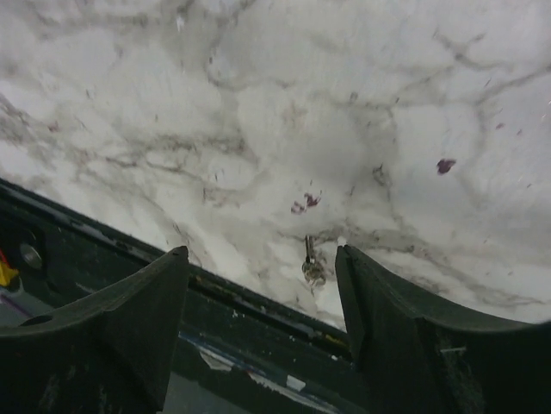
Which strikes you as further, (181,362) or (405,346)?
(181,362)

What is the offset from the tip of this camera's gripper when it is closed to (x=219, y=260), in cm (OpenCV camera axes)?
(-4.0, 2.0, 11.8)

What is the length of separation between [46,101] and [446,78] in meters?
0.285

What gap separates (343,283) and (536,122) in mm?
118

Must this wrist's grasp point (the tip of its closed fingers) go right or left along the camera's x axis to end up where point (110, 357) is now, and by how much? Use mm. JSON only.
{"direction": "left", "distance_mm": 33}

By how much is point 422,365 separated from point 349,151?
0.145 metres

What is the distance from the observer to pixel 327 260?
0.230 m

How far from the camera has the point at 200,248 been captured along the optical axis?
0.887 ft

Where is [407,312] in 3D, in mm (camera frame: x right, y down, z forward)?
(29, 23, 74)

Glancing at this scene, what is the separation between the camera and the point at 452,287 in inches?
8.06

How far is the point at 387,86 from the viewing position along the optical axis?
172mm

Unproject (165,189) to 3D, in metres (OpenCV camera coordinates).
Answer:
(-0.086, -0.015, 0.257)

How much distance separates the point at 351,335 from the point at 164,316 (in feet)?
0.220

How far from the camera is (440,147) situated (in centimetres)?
17.5

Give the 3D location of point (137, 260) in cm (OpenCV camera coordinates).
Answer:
(-13.1, 4.8, 31.2)

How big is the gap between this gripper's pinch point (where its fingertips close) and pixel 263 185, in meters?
0.082

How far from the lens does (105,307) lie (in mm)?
80

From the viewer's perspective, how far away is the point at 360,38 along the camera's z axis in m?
0.167

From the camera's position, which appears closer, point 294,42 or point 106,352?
point 106,352

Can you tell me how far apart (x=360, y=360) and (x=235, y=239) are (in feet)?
0.509

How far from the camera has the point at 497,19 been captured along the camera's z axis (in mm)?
145

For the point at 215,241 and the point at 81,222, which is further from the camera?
the point at 81,222

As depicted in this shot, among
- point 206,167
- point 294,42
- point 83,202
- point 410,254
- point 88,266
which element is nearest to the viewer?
point 294,42

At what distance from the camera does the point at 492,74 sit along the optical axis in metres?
0.153

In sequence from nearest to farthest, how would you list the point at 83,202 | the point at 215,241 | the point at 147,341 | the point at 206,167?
the point at 147,341
the point at 206,167
the point at 215,241
the point at 83,202

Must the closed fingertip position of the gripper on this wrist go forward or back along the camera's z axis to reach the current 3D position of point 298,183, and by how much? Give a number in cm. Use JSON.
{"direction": "forward", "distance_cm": 6.5}

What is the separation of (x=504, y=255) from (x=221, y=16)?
0.677 feet
